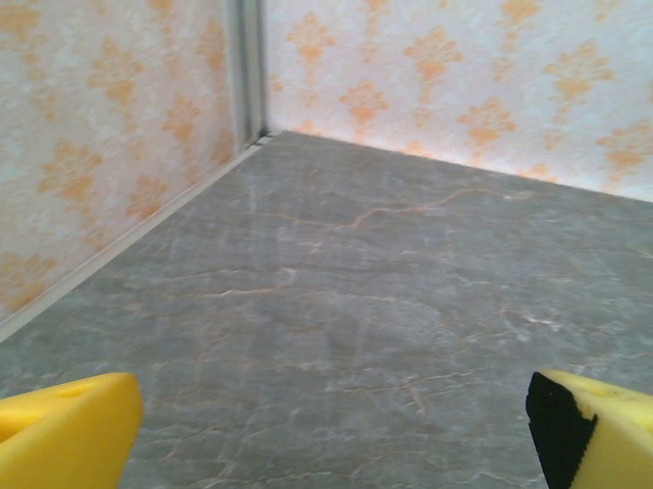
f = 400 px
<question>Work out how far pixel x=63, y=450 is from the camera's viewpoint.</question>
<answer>About 0.07 metres</answer>
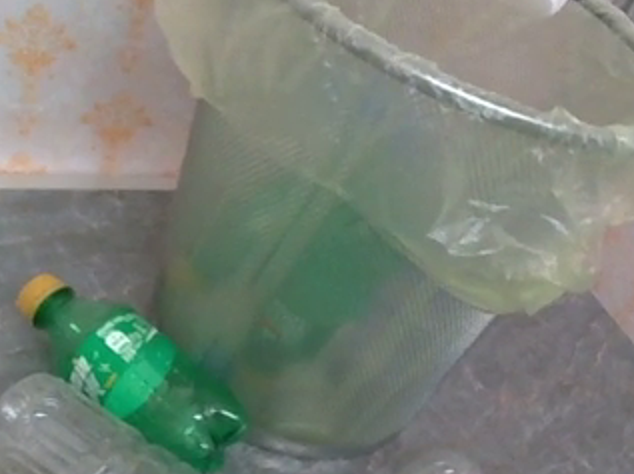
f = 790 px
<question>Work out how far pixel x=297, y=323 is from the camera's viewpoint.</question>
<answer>About 0.43 metres</answer>
